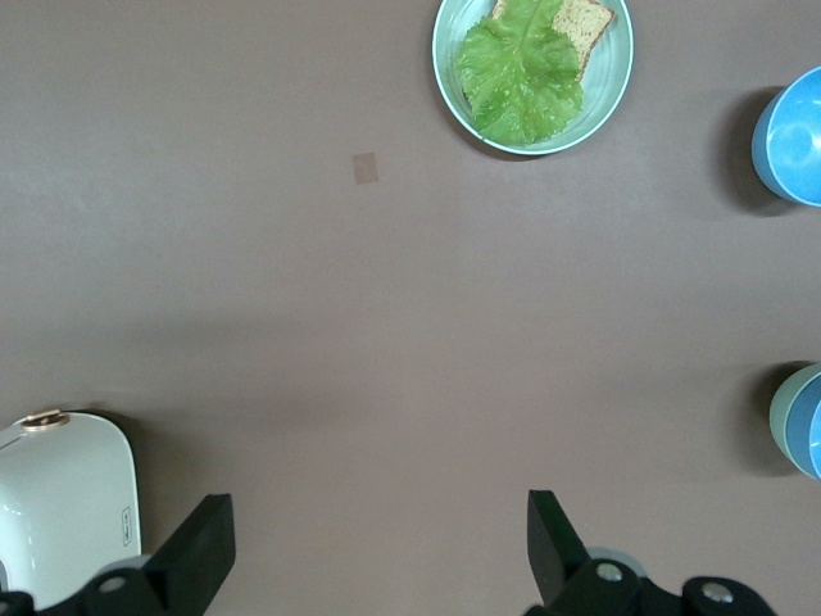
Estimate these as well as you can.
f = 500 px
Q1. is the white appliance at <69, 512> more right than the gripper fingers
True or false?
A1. False

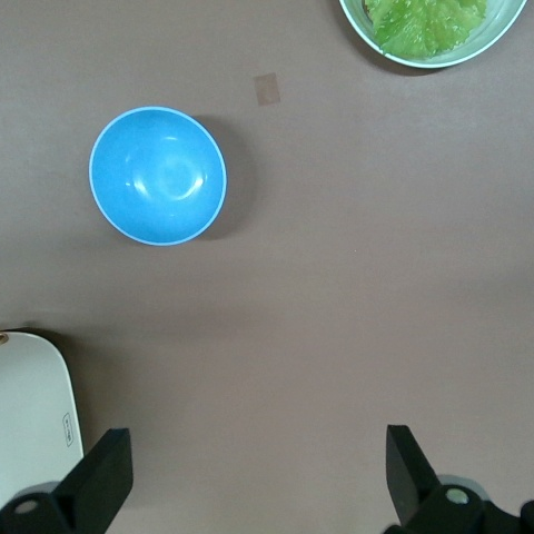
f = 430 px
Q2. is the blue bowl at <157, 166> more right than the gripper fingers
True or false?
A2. False

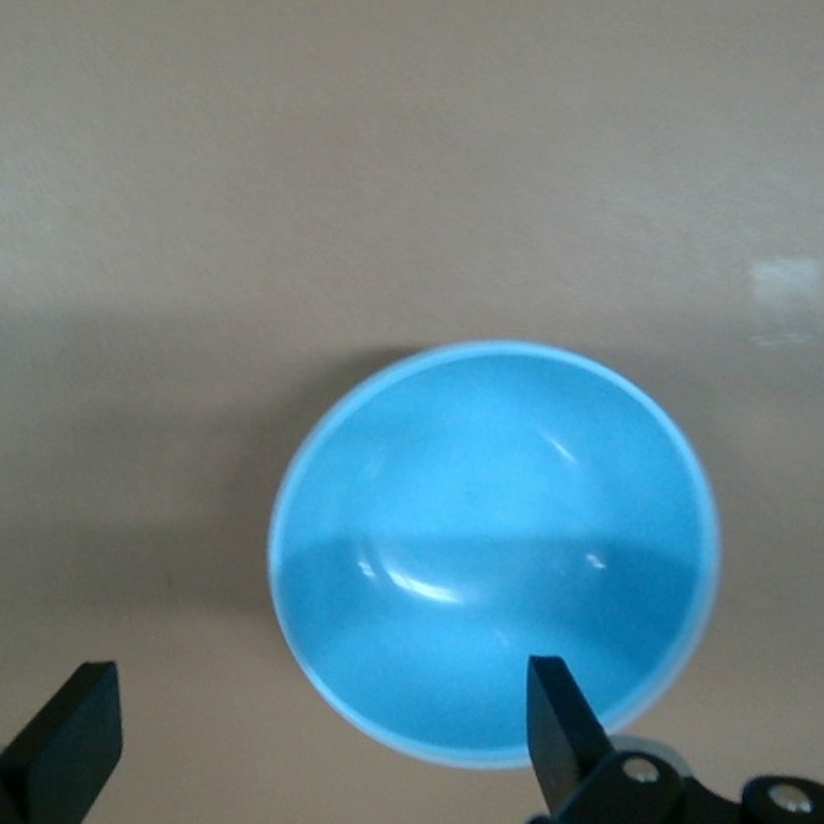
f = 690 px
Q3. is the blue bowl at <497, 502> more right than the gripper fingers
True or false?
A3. True

